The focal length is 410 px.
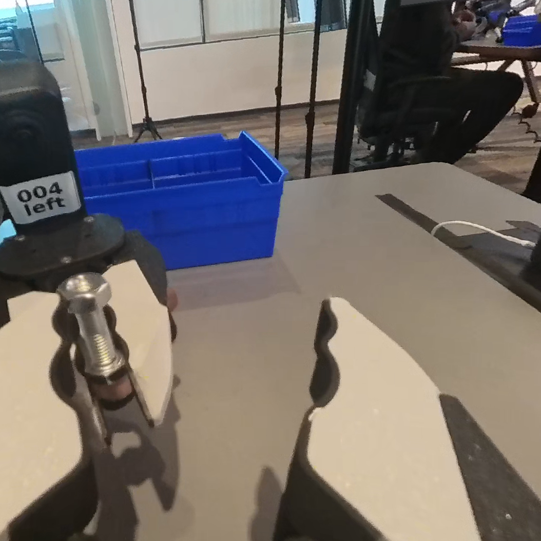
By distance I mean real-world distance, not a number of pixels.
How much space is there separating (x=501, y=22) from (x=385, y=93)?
0.795 meters

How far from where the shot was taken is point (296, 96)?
5.244 m

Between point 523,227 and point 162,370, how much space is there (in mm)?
557

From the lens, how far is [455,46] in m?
2.367

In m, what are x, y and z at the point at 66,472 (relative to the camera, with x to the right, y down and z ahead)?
(-0.034, 0.034, 0.060)

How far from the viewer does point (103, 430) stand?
136mm

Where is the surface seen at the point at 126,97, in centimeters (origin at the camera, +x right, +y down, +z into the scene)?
(-155.0, -176.6, 437.7)

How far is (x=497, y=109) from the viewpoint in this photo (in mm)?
2421

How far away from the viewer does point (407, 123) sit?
239.8 cm

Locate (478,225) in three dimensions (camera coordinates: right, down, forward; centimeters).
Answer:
(25.2, -5.0, 59.4)

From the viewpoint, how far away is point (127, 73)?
14.683ft

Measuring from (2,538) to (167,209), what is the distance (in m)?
0.409

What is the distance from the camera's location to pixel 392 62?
238.6 cm

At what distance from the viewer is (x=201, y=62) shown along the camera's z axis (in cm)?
476.9

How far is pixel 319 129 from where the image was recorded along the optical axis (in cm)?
442.9

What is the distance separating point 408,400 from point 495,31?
303.6 centimetres
